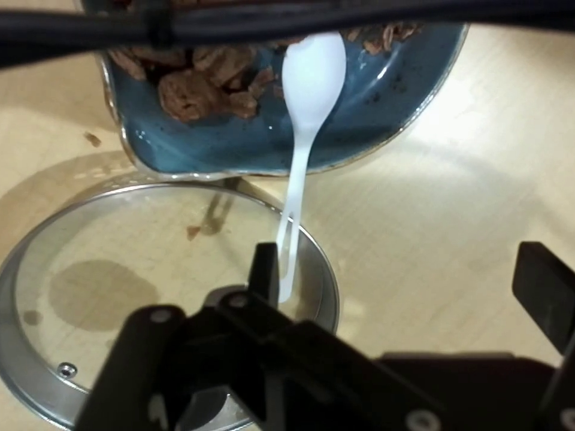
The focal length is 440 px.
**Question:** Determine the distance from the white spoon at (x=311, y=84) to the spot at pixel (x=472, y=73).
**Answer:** approx. 11.0 cm

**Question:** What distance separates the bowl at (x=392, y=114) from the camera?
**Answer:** approx. 24.0 cm

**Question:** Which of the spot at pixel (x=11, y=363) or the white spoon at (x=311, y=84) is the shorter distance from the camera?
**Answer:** the white spoon at (x=311, y=84)

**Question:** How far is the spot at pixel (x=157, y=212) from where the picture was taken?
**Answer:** approx. 27.6 cm

